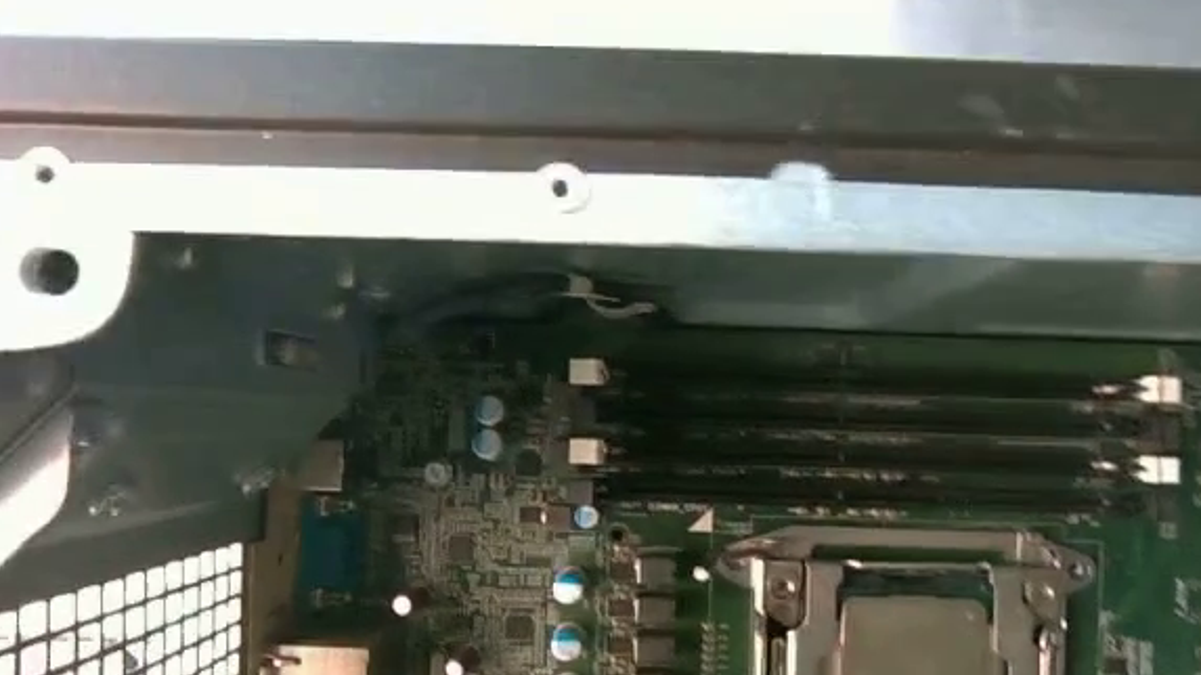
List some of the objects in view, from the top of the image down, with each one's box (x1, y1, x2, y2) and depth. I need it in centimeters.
1. black memory slot: [606, 361, 1138, 400]; 22.7 cm
2. black memory slot: [593, 392, 1144, 438]; 22.7 cm
3. blue silver capacitor: [474, 394, 507, 428]; 21.9 cm
4. black memory slot: [604, 421, 1136, 476]; 22.6 cm
5. blue silver capacitor: [472, 428, 505, 461]; 21.9 cm
6. black memory slot: [595, 472, 1144, 514]; 22.6 cm
7. blue silver capacitor: [551, 566, 585, 606]; 21.8 cm
8. blue silver capacitor: [549, 623, 585, 662]; 21.7 cm

